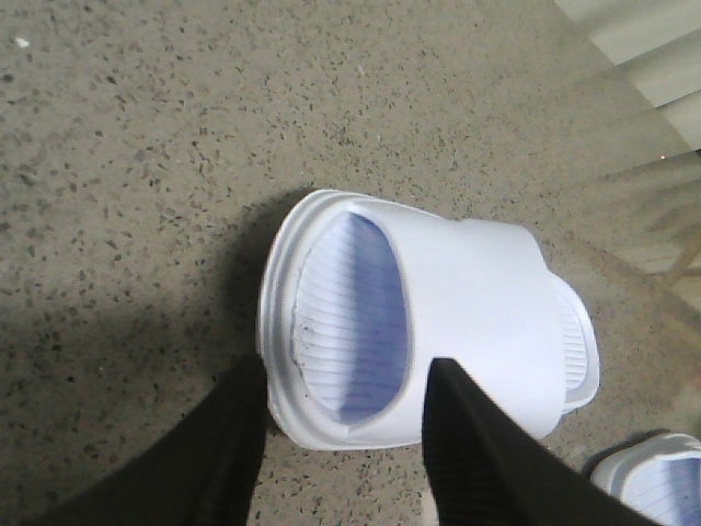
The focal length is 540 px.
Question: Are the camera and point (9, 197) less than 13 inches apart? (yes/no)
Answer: Yes.

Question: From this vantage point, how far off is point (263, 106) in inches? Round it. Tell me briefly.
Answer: Depth: 8 inches.

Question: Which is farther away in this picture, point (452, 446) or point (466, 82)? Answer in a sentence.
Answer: That would be point (466, 82).

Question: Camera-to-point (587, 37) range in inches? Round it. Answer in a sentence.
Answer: It's 21 inches away.

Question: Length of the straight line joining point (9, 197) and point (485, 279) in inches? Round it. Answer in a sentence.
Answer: It's about 6 inches.

